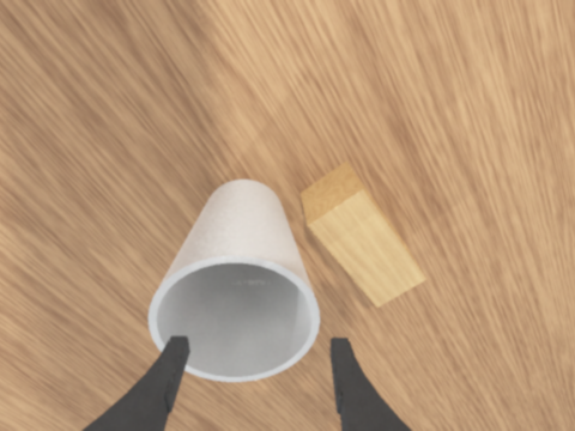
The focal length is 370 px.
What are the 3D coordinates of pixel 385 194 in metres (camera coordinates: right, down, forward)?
(0.060, -0.013, 0.227)

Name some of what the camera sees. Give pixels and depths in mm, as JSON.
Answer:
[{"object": "block", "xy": [359, 236], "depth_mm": 192}, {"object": "cup", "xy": [234, 298], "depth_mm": 197}]

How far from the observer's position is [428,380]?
12.35 inches

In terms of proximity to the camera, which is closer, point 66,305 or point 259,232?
point 259,232

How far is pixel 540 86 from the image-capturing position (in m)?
0.201

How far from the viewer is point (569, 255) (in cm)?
25.9

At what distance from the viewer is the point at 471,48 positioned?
0.622 feet

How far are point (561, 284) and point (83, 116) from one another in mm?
333

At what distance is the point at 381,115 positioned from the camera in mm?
203

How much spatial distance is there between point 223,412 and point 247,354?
183 mm

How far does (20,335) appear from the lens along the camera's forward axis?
26.2 centimetres

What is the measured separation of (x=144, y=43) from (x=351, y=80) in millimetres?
104

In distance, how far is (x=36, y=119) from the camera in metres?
0.193

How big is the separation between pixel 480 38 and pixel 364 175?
0.090 metres

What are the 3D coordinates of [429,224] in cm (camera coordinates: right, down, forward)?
(9.2, 0.6, 23.9)

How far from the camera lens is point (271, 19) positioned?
0.178 meters
